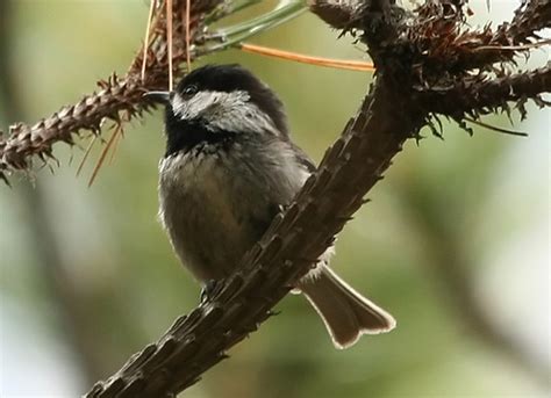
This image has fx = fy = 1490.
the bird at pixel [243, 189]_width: 1.9 inches
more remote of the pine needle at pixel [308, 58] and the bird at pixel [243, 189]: the bird
